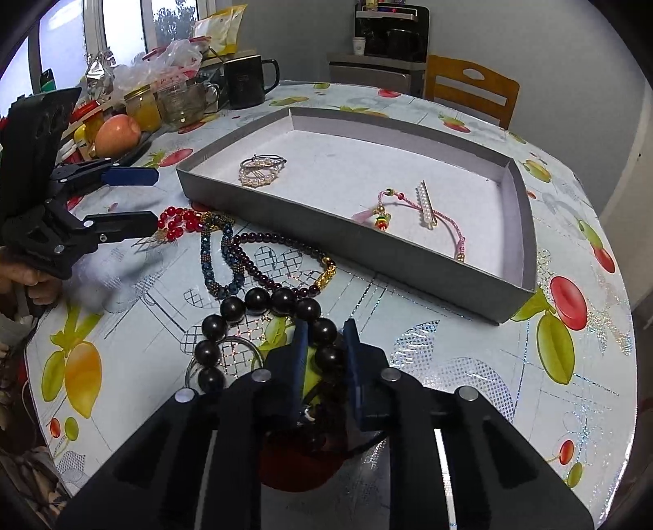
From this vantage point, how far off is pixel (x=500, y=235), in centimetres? 17.0 cm
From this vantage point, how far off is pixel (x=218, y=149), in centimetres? 23.3 cm
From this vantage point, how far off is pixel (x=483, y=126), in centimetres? 37.8 cm
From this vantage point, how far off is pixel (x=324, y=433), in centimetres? 9.5 cm
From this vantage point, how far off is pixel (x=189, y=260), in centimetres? 16.7 cm
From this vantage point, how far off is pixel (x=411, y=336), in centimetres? 12.8 cm
